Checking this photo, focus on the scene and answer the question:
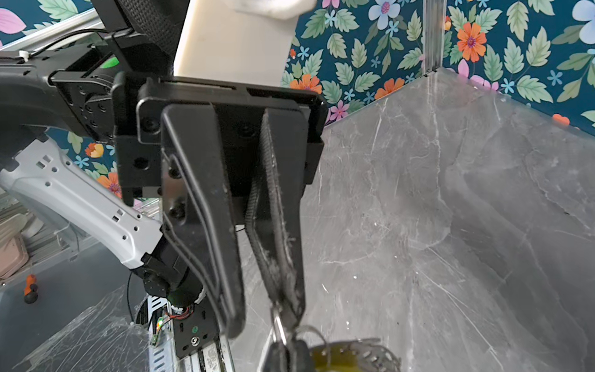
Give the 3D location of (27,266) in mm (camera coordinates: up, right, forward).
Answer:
(-176, -631, 717)

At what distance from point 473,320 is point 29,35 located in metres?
0.817

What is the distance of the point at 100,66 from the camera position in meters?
0.219

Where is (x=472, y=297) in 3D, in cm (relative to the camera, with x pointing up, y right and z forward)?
(-14.5, 24.2, 45.1)

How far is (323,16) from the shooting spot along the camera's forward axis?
28.43 inches

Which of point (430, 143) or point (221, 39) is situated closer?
point (221, 39)

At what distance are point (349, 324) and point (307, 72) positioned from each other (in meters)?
0.558

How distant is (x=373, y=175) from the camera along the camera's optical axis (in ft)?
2.131

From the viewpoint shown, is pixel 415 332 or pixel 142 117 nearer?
pixel 142 117

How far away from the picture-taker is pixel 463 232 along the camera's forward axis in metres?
0.519

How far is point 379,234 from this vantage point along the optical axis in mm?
554

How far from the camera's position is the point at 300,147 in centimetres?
14.1

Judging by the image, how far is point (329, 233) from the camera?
0.582 meters

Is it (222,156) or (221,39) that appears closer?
(222,156)

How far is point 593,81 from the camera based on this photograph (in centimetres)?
56.6

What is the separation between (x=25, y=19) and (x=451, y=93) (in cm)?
87.3

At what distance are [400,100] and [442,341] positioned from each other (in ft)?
1.793
